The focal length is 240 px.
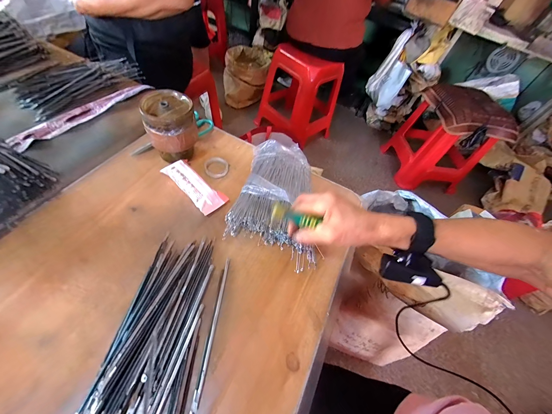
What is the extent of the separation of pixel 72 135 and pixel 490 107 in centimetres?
176.4

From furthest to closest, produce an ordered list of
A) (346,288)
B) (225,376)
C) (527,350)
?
(527,350)
(346,288)
(225,376)

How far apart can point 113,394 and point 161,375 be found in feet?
0.149

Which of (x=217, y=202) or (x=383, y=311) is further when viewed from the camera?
(x=383, y=311)

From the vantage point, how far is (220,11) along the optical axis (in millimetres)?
1744

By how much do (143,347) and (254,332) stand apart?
133 millimetres

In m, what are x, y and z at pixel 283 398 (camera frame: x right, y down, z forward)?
(0.009, 0.229, 0.281)

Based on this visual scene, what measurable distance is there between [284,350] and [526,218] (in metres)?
1.352

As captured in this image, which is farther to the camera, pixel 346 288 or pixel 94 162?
pixel 346 288

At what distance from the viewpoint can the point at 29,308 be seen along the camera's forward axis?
0.290 m

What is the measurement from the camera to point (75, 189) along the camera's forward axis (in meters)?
0.396

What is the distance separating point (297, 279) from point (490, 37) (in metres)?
1.776

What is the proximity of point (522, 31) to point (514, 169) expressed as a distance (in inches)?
36.25

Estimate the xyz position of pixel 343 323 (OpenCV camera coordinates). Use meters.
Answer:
(0.210, 0.364, 0.733)

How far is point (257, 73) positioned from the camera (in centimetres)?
155.6

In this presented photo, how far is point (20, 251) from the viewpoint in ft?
1.085

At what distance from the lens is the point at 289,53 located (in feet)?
4.110

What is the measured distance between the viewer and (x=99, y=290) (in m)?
0.317

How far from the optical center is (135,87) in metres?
0.562

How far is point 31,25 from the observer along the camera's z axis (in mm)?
789

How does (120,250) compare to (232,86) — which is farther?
(232,86)

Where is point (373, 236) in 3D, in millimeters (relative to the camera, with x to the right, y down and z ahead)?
(123, 37, 299)

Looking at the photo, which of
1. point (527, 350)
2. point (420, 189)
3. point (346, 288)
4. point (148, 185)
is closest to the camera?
point (148, 185)
